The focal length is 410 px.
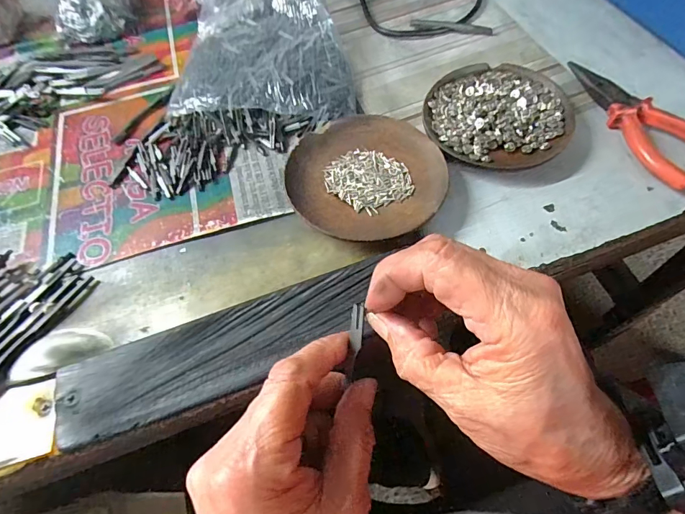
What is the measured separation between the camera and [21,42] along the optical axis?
450mm

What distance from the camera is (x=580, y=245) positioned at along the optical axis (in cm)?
26.6

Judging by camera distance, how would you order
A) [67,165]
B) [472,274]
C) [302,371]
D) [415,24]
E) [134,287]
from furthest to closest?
[415,24] → [67,165] → [134,287] → [302,371] → [472,274]

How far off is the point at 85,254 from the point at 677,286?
77.5 centimetres

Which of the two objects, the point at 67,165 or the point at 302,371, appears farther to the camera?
the point at 67,165

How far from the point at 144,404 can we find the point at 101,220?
0.15m

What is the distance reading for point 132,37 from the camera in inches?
17.04

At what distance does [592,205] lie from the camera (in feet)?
0.92

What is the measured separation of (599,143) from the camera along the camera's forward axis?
30.7 centimetres

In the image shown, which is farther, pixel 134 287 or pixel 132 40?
pixel 132 40

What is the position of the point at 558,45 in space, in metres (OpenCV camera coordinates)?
(0.205, -0.201, 0.373)

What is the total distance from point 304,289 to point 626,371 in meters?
0.91

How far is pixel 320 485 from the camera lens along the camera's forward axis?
16.2 cm

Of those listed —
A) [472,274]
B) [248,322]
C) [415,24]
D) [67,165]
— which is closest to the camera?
[472,274]

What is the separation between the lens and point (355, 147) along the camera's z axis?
318 mm

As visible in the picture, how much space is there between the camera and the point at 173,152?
0.34m

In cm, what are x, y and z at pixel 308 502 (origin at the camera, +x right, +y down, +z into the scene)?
(-1.2, 9.1, 15.2)

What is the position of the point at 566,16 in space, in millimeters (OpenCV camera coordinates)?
(227, -243, 396)

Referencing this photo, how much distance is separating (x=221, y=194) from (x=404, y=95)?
0.18 m

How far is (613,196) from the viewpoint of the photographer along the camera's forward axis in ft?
0.93

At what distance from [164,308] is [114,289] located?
0.04 meters

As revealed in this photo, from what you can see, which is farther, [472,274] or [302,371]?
[302,371]

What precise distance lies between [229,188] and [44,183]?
155 mm
